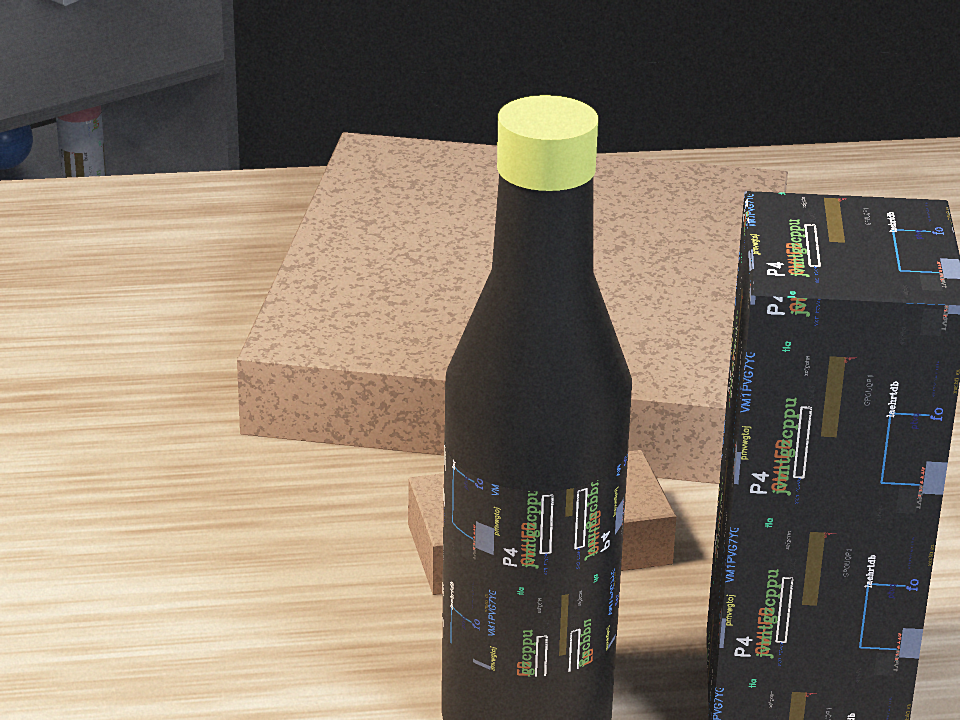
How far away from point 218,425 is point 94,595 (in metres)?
0.121

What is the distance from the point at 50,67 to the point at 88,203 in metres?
1.264

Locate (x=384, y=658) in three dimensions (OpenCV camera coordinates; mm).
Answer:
(-34, 108, 858)

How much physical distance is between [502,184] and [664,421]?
24.6 centimetres

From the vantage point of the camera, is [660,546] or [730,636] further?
[660,546]

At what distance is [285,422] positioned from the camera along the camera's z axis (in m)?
0.972

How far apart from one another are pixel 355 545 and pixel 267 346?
0.100 metres

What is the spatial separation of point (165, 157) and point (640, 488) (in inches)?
68.24

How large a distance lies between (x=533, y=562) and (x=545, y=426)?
5.2 centimetres

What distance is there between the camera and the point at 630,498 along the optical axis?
2.966 ft

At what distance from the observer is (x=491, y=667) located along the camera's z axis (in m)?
0.790

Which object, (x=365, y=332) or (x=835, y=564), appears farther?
(x=365, y=332)

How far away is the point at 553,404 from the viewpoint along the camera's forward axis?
73.5 cm

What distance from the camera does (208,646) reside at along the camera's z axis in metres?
0.862

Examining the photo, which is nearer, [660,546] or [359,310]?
[660,546]

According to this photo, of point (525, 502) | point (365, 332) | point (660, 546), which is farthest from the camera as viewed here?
point (365, 332)

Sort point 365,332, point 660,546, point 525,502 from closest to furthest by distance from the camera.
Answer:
point 525,502
point 660,546
point 365,332

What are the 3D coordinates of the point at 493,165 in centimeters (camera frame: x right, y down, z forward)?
(0.6, -9.1, 110.7)

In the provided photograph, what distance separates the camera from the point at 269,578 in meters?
0.897

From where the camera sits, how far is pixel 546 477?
0.746 meters

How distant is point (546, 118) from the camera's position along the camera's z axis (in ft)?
2.337

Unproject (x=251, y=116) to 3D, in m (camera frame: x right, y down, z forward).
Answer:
(-0.261, -0.279, 2.718)

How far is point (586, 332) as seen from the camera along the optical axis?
73.5cm
